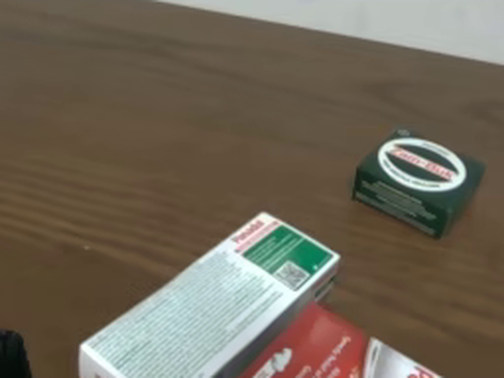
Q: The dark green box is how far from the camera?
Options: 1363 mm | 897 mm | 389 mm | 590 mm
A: 389 mm
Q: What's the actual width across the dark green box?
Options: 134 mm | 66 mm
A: 66 mm
